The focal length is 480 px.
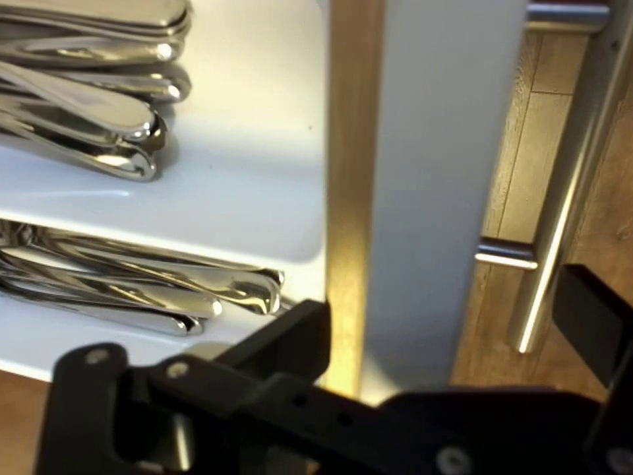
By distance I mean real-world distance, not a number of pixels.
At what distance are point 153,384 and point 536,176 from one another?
3.106ft

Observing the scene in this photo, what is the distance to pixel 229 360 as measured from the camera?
0.367 feet

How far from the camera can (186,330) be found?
0.258m

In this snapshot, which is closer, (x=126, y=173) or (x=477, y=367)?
(x=126, y=173)

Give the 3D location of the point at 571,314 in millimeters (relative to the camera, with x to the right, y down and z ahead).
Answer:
(79, 24, 147)

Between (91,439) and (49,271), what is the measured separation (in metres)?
0.216

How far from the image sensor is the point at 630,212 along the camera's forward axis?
0.890m

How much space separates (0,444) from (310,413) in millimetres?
244

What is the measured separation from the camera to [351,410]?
0.083 m

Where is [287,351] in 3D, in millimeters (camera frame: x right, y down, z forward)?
(-6, 25, 108)

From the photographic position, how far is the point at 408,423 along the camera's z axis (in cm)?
7.6

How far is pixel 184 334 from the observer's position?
10.17 inches

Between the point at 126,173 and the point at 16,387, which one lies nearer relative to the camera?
the point at 126,173

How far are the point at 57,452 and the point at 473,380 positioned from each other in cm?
123.2

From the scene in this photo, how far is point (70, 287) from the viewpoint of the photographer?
0.270 meters

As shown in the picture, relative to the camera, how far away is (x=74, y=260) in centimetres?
26.2

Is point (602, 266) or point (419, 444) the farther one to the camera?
point (602, 266)
